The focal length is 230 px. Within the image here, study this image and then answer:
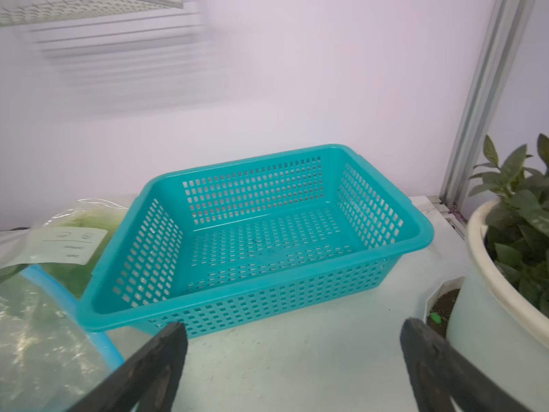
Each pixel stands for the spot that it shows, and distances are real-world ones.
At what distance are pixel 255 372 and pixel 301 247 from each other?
17.6cm

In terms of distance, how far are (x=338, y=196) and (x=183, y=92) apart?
330 mm

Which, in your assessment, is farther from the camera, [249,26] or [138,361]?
[249,26]

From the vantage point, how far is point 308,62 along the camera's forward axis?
369 mm

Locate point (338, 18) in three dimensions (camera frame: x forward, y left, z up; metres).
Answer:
(0.335, -0.097, 0.264)

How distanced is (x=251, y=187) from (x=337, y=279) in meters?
0.24

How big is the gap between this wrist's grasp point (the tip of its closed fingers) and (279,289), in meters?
0.15

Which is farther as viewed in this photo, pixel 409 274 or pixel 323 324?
pixel 409 274

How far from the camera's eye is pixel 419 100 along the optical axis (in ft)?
1.26

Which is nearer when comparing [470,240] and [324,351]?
[470,240]

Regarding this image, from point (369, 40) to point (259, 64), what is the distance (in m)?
0.18

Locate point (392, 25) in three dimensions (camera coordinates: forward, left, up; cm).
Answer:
(33.4, -18.0, 25.7)

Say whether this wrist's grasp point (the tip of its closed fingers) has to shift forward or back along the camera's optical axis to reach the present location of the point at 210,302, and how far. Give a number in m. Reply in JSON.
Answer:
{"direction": "forward", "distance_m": 0.137}

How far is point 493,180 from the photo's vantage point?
0.16 meters

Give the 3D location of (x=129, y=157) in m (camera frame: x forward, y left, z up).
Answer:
(0.473, 0.282, 0.089)

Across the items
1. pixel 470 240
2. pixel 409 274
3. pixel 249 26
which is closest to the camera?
pixel 470 240

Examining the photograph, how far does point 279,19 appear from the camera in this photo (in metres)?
0.34

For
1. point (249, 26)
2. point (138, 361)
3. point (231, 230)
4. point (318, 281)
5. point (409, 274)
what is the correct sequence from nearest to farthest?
1. point (138, 361)
2. point (318, 281)
3. point (409, 274)
4. point (249, 26)
5. point (231, 230)

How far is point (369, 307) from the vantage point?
284 mm

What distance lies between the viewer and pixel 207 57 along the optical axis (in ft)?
1.23

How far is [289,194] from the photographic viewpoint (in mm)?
456

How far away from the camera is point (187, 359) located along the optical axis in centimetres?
27.2

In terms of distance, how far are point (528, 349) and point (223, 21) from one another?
46.7cm

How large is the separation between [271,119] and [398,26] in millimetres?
239

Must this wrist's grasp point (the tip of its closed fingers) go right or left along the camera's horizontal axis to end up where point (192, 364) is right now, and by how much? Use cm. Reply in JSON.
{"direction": "left", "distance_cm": 9.8}

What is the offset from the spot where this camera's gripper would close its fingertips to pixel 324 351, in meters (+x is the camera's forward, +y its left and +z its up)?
(0.159, -0.048, -0.101)

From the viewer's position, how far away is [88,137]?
0.46 metres
